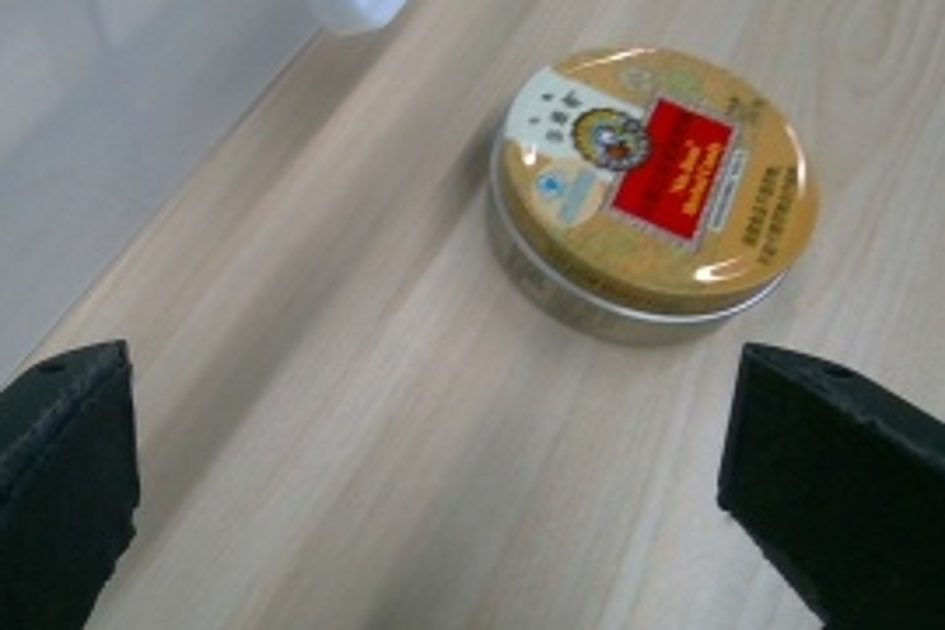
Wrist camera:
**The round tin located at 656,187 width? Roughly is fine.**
That'd be about 0.07 meters.

